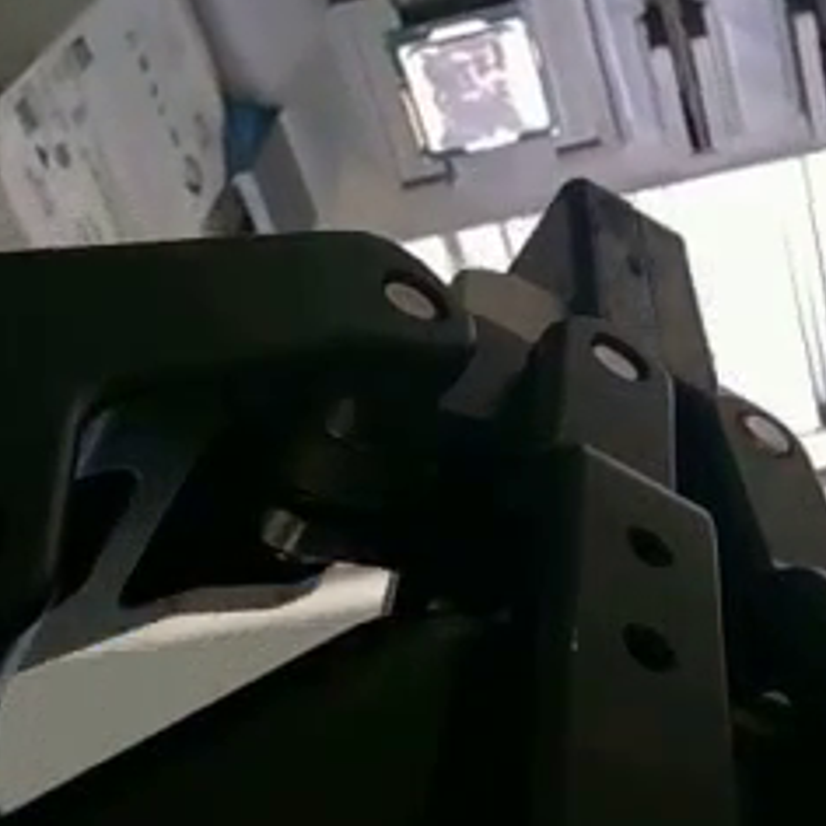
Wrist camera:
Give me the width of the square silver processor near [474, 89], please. 35mm
